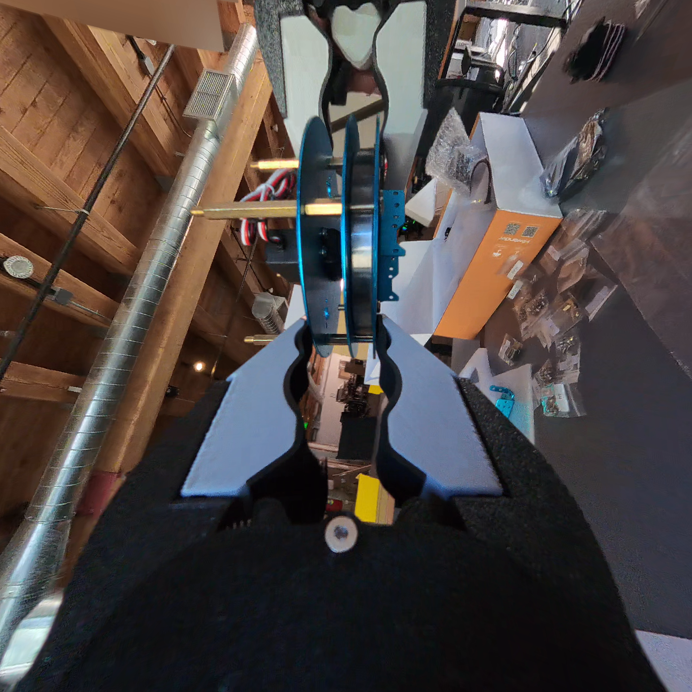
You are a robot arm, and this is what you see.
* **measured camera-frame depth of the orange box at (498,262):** 450mm.
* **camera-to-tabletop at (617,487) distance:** 253mm.
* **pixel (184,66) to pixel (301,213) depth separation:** 3058mm.
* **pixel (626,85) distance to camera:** 319mm.
